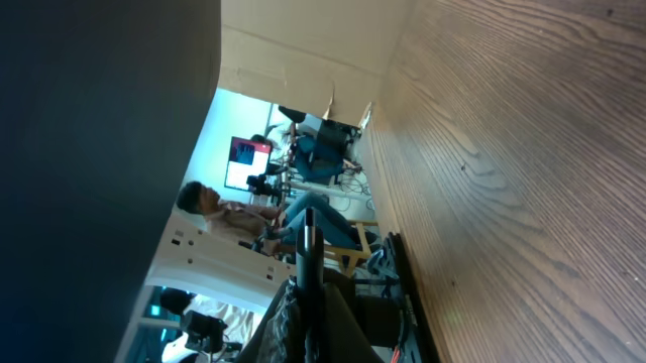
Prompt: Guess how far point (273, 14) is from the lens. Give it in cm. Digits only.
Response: 71.7

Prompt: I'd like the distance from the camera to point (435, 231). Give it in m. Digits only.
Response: 0.454

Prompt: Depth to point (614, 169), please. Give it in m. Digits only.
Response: 0.241

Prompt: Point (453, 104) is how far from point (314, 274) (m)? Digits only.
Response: 0.458

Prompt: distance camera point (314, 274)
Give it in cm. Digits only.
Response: 8.8

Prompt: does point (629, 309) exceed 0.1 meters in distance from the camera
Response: yes

